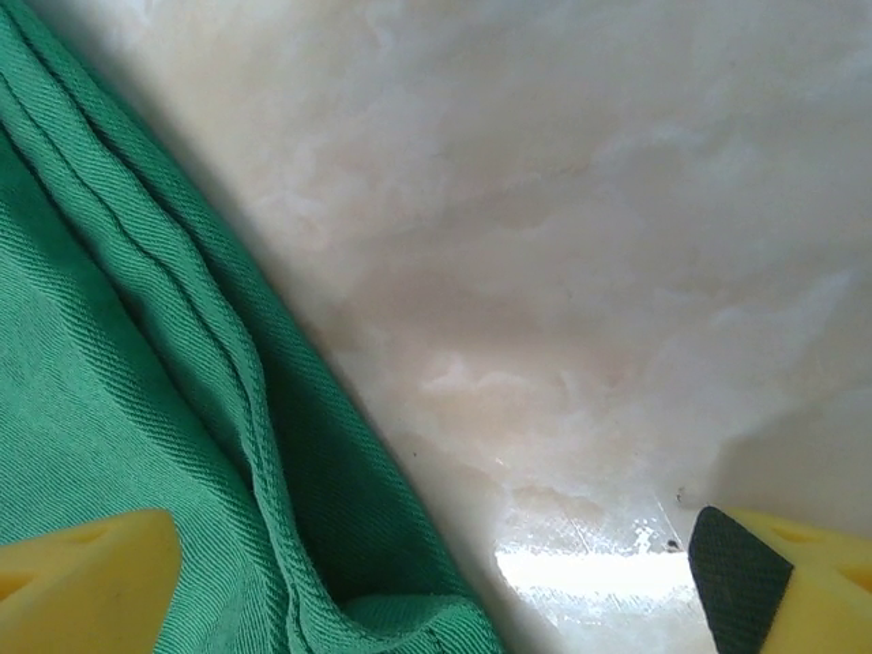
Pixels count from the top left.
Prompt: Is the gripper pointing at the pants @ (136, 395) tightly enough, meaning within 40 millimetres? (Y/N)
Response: N.

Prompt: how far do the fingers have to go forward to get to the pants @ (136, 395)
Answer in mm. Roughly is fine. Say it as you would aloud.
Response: Forty-eight millimetres.

